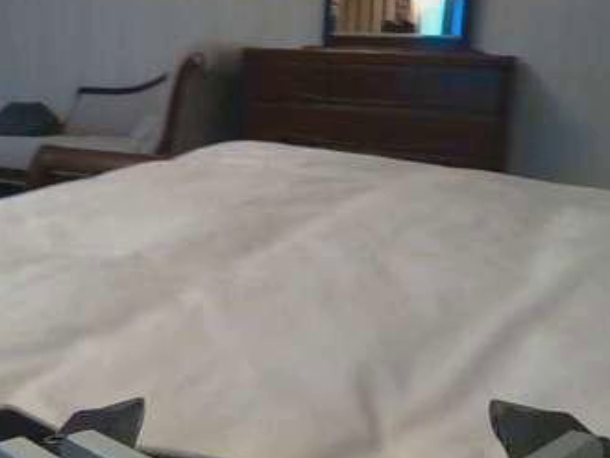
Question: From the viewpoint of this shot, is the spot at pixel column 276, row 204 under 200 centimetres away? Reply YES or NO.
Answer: YES.

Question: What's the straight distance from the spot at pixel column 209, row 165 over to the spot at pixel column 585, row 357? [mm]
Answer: Roughly 945 millimetres in a straight line.

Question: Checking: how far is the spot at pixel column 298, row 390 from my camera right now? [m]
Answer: 0.47 metres.

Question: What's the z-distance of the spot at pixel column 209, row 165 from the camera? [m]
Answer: Roughly 1.36 metres.

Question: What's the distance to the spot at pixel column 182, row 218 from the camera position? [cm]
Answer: Depth: 87 centimetres.

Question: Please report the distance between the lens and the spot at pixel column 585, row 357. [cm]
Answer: I'd say 52 centimetres.

